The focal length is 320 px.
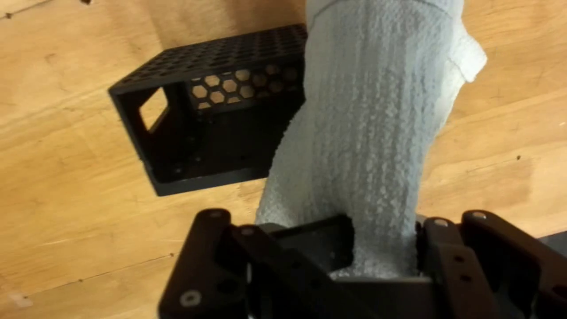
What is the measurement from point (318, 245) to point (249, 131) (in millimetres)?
175

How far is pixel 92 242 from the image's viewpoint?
0.417m

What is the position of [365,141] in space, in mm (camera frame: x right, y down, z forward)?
(30, -8, 123)

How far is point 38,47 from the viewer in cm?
30.0

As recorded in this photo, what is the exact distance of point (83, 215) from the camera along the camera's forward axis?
1.298ft

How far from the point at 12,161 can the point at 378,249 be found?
0.407 metres

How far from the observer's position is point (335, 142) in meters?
0.127

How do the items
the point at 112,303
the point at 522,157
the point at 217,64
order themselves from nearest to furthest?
the point at 217,64 < the point at 522,157 < the point at 112,303

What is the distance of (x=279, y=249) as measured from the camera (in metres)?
0.103

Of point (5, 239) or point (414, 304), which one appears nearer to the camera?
point (414, 304)

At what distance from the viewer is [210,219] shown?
0.122m

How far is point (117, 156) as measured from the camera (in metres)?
0.360

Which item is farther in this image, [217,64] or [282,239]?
[217,64]

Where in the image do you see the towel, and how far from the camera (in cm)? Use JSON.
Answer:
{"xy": [372, 111], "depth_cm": 12.3}

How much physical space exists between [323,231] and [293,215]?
0.018 meters

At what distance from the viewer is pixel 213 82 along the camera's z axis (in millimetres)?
326

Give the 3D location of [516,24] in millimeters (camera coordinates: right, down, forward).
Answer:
(226, -134, 318)

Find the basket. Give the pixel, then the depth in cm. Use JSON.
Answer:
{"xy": [212, 180], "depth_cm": 22.5}

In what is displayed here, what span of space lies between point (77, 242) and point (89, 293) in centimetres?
9.6
